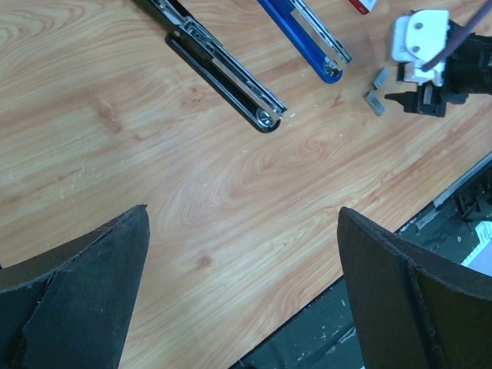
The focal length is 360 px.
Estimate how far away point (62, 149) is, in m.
0.314
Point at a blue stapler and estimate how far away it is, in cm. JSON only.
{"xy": [326, 55], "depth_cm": 44.5}
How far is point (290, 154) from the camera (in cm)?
43.0
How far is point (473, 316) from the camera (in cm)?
6.3
